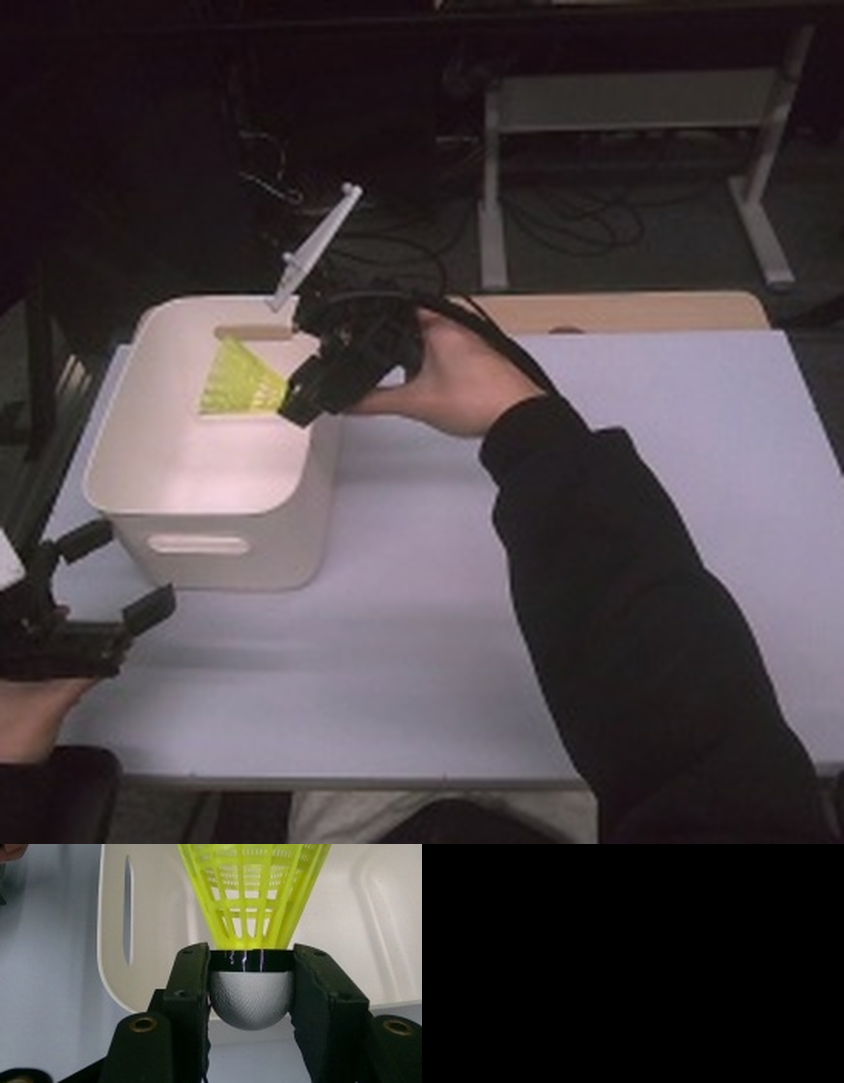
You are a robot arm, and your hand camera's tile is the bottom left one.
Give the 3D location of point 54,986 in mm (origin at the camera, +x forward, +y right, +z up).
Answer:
(318, -147, -21)

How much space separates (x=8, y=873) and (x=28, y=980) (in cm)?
12.8

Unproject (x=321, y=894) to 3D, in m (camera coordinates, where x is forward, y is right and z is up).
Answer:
(0.340, 0.114, 0.072)

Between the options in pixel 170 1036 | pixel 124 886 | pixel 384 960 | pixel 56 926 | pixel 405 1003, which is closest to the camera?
pixel 170 1036

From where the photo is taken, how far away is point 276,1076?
288 mm

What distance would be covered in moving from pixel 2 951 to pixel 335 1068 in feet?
1.138

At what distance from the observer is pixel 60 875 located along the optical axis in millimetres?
358

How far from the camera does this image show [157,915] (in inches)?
11.44

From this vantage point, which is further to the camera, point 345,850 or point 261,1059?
point 345,850

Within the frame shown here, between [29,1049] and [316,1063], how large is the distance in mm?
291

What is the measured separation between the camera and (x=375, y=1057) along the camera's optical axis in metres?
0.064

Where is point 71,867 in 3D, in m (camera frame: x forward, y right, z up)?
(0.361, -0.152, 0.104)

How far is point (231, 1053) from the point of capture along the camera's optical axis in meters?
0.295

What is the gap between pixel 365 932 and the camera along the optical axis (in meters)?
0.325

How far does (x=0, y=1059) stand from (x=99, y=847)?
232 mm

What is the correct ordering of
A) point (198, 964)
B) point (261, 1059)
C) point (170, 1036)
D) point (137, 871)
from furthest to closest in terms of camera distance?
point (261, 1059) > point (137, 871) > point (198, 964) > point (170, 1036)

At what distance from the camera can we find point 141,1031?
2.67 inches

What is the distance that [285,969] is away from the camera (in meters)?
0.092

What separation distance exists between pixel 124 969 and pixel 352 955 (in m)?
0.221

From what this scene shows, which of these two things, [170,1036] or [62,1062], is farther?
[62,1062]

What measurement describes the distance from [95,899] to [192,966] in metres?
0.291

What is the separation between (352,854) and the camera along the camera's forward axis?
32.9cm

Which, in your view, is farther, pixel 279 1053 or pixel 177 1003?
pixel 279 1053
